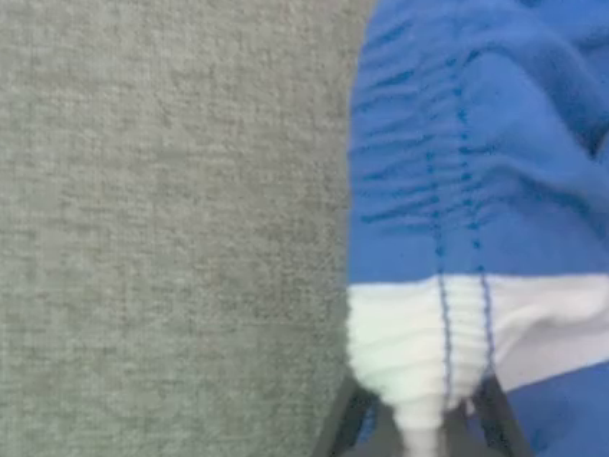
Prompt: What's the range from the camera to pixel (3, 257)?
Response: 10.7 centimetres

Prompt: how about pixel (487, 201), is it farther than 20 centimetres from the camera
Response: No

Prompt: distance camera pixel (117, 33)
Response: 11.9 centimetres

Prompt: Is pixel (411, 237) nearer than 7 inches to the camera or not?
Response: Yes

